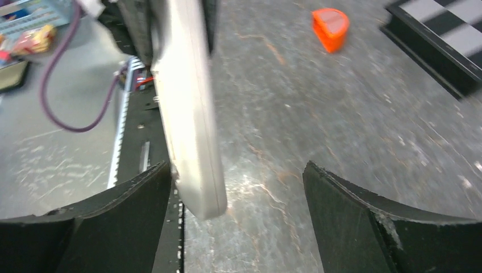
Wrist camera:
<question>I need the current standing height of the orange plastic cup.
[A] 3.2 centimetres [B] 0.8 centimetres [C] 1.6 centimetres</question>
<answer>A</answer>
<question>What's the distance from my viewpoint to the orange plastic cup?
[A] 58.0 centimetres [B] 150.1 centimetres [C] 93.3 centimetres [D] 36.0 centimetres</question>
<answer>D</answer>
